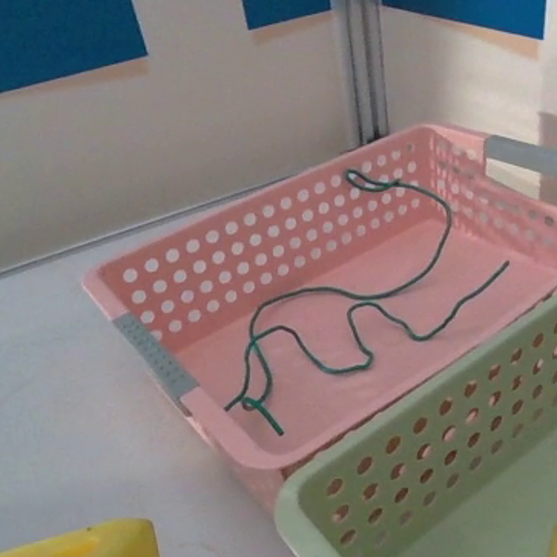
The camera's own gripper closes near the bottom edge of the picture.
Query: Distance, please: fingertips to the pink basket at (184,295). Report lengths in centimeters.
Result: 32.8
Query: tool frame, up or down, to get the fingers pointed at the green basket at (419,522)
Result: down
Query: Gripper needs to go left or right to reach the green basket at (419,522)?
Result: right
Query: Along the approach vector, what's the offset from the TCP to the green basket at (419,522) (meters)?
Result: 0.137
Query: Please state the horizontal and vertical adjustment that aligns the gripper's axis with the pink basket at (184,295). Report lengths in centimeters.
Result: 10.9 left and 8.4 down
